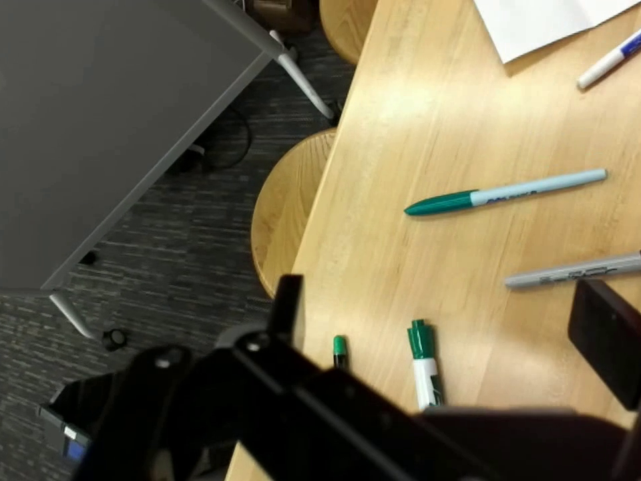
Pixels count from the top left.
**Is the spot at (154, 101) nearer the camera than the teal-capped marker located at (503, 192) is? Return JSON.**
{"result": false}

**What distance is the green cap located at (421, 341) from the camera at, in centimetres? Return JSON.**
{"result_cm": 35.3}

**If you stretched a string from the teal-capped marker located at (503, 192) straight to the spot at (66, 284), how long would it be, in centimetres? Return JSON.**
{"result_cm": 223.5}

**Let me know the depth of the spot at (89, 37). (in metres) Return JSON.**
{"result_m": 1.187}

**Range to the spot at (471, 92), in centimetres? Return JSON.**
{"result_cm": 38.1}

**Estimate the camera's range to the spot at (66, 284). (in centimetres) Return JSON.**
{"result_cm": 219.8}

